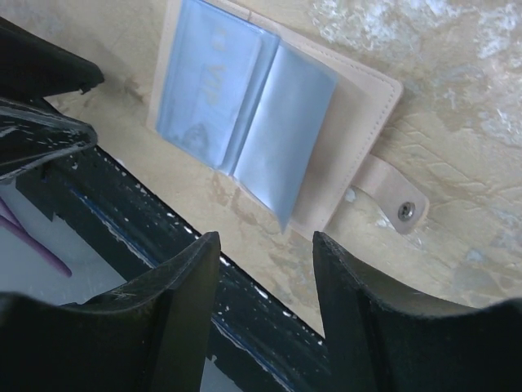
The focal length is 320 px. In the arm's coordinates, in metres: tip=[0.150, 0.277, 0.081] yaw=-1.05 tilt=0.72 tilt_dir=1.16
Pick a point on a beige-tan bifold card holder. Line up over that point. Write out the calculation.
Beige-tan bifold card holder: at (276, 110)
Going straight down, the gripper lands at: (314, 198)
Offset right in the image ≈ -0.020 m
Offset up in the image ≈ 0.055 m
Image right, in the arm's axes = (cos(yaw), sin(yaw)) = (cos(-1.05), sin(-1.05)) = (0.498, -0.867)
Image up, in the arm's axes = (-sin(yaw), cos(yaw)) = (0.867, 0.498)
Move = offset right · image right + offset up · image up = -0.020 · (0.498, -0.867) + 0.055 · (0.867, 0.498) = (0.038, 0.045) m
Goal = tip + move = (0.150, 0.277) + (0.038, 0.045) = (0.188, 0.322) m
Distance to move = √(0.038² + 0.045²) = 0.059 m
Lined up already (within 0.02 m)? 0.059 ≥ 0.02, so no
